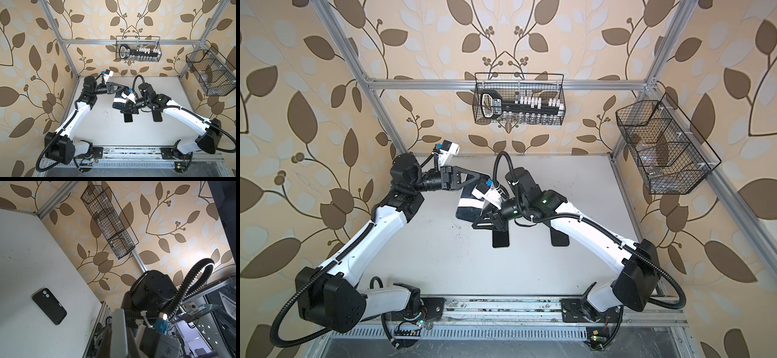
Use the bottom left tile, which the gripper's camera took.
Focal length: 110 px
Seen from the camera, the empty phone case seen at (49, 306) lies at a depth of 45.0cm.
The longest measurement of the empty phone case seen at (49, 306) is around 15.0cm.
